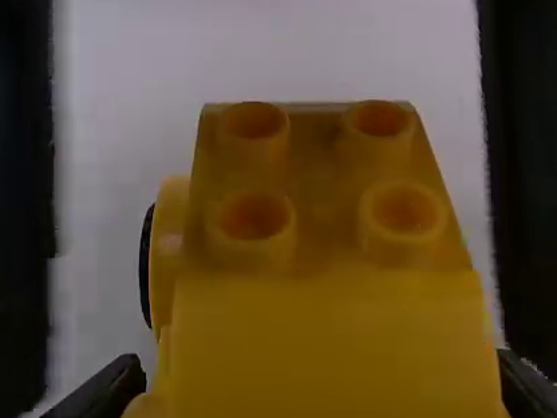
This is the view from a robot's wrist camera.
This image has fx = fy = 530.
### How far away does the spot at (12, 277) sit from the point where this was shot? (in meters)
I'd say 0.065 meters.

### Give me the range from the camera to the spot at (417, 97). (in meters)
That's 0.184 meters.

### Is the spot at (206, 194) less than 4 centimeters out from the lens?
no

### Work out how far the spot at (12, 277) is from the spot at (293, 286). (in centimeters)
Estimated: 3.4 centimeters.

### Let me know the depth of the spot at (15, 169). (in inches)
3.0 inches.

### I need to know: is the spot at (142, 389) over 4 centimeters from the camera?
yes

